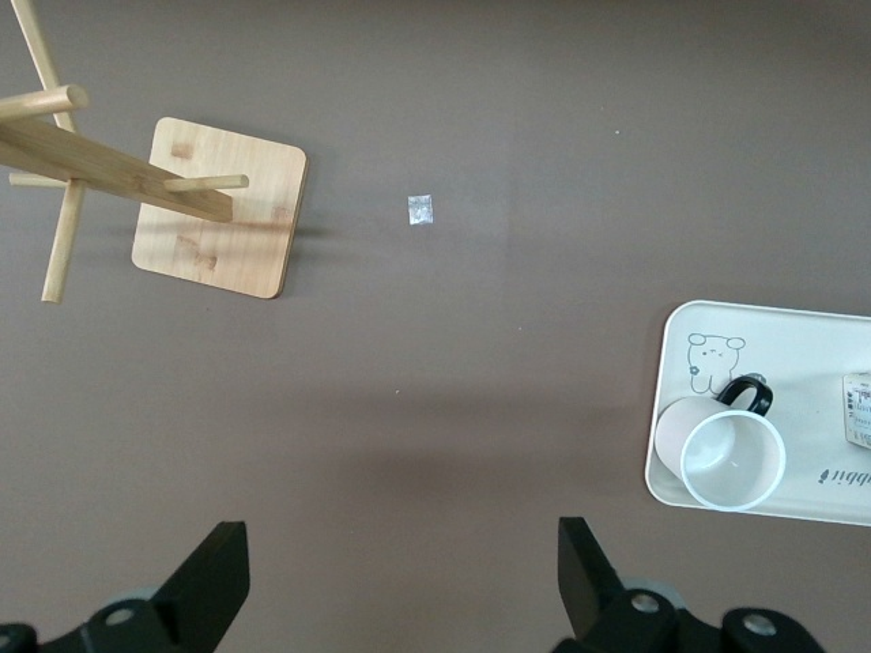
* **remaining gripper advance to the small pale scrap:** 15.7 inches
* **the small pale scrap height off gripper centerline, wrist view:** up: 6.4 inches
